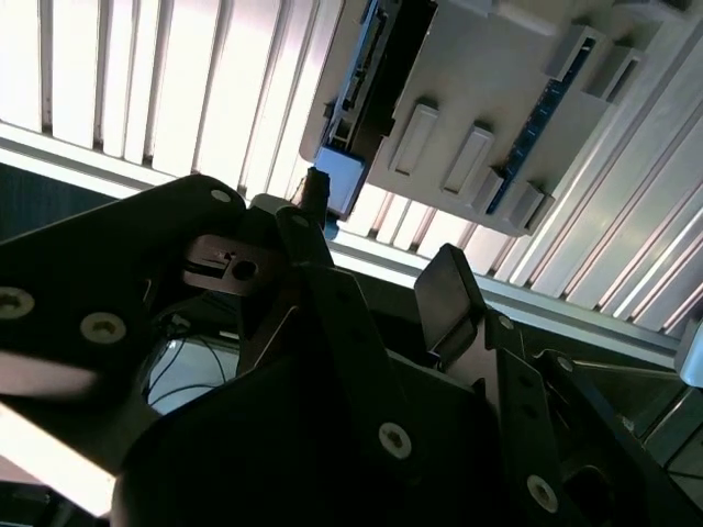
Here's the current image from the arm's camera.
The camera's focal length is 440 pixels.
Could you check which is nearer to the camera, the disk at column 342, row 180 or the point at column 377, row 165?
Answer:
The disk at column 342, row 180.
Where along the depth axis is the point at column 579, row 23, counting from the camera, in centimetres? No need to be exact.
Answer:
I'd estimate 29 centimetres.
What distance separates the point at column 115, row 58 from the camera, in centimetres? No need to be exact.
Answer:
It's 32 centimetres away.
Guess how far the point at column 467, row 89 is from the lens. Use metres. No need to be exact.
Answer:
Depth: 0.31 metres.
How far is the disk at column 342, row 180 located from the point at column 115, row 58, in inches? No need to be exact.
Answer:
9 inches
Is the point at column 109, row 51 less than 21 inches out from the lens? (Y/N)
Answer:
Y
